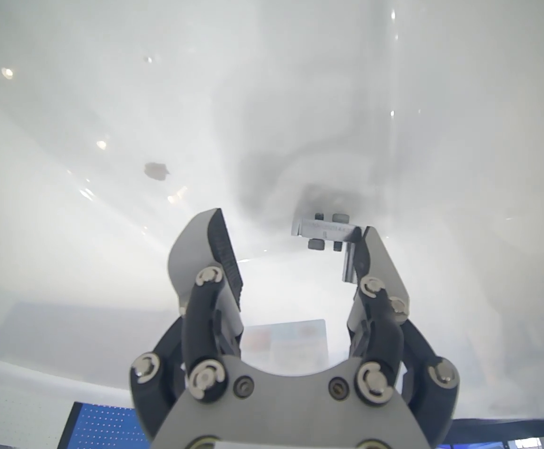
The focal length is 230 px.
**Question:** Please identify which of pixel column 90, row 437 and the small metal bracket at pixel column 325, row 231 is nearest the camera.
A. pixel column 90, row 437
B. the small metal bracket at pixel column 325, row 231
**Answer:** B

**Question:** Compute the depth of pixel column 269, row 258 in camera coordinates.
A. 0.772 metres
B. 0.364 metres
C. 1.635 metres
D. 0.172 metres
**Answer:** D

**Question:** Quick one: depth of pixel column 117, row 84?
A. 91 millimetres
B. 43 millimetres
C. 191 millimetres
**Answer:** A

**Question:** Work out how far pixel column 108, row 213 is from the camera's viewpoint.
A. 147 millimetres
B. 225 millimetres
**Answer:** A

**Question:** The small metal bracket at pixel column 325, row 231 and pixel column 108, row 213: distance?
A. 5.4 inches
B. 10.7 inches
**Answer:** A

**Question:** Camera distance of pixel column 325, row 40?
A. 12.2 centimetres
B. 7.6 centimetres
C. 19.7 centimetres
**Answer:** B

